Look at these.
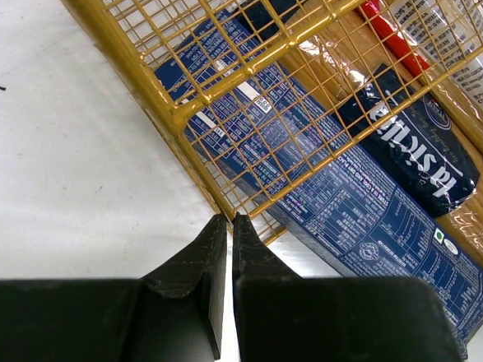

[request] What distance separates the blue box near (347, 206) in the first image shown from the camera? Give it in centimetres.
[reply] Maybe 19.1 cm.
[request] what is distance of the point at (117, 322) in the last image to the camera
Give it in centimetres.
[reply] The point at (117, 322) in the last image sits about 3.2 cm away.
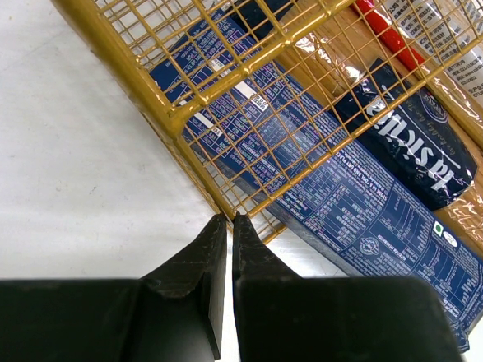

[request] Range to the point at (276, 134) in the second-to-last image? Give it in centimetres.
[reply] Around 19.0 cm.
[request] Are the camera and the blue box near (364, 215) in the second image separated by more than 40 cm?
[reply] no
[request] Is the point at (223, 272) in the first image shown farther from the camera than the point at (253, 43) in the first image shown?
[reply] no
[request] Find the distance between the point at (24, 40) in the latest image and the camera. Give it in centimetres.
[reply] 21.5 cm from the camera.
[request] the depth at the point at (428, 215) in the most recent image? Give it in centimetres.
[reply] 21.0 cm from the camera.
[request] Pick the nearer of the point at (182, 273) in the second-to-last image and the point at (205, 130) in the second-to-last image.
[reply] The point at (182, 273) in the second-to-last image is closest.
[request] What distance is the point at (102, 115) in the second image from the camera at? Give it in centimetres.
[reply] That's 22.2 cm.
